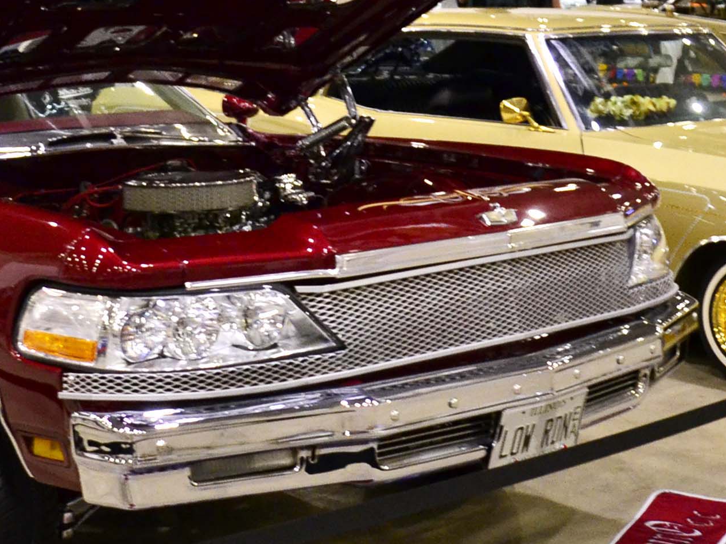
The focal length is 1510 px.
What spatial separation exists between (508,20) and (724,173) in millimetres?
1286

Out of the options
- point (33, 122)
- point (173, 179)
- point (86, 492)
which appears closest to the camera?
point (86, 492)

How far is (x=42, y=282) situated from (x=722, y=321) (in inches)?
145

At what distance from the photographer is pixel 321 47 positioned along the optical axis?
15.7 feet

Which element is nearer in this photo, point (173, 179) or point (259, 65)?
point (173, 179)

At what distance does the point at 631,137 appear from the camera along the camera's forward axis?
21.2ft

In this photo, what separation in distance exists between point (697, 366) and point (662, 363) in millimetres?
2481

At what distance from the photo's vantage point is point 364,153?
493 cm

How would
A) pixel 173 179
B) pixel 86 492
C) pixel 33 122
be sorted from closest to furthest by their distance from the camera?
pixel 86 492, pixel 173 179, pixel 33 122

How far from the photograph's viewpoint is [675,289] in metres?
4.42

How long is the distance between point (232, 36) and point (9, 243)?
1518mm

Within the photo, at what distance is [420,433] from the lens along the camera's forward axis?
3490 millimetres

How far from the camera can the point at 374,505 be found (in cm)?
309

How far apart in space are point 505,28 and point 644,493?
8.23 feet

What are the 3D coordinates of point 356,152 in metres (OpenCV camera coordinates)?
(-0.02, -0.38, 4.82)

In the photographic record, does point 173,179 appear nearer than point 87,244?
No

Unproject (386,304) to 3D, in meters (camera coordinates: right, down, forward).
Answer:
(0.05, 0.08, 3.49)

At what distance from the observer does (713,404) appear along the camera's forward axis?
12.9ft

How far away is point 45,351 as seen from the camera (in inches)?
129

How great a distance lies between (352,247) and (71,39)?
124 centimetres

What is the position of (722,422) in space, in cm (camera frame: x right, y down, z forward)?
(143, 60, 608)

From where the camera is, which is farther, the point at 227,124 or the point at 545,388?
the point at 227,124

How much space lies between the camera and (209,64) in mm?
4753
